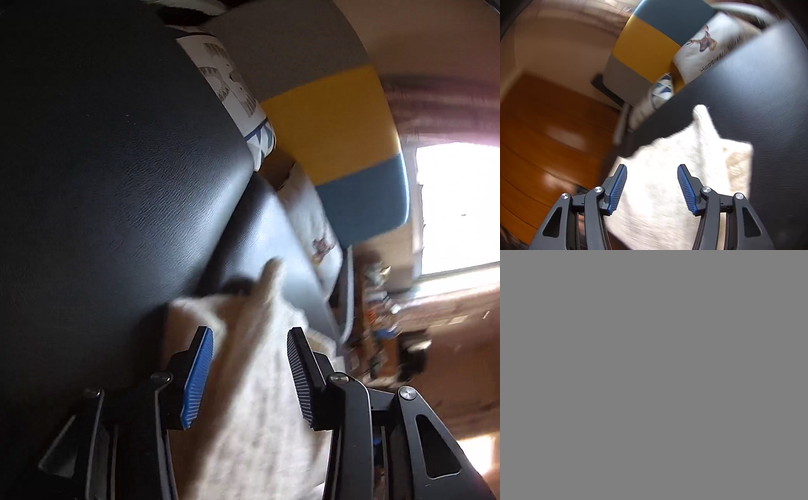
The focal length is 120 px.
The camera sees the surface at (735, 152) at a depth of 124 mm.
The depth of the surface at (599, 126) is 1455 mm.
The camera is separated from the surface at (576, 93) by 1399 mm.
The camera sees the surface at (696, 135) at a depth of 196 mm.
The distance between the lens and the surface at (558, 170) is 997 mm.
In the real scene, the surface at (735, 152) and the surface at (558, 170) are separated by 1508 mm, point to point.
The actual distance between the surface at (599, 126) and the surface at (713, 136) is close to 1508 mm.
